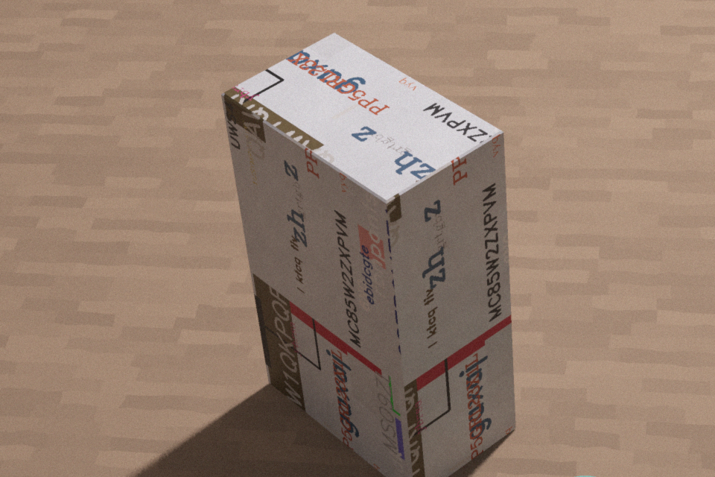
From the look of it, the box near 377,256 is 694 mm from the camera.
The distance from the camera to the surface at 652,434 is 794 mm.
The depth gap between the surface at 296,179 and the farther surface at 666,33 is 319 mm.
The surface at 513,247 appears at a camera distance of 900 mm.
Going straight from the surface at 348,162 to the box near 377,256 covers 39 mm.
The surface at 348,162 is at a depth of 689 mm.
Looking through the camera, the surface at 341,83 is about 730 mm away.
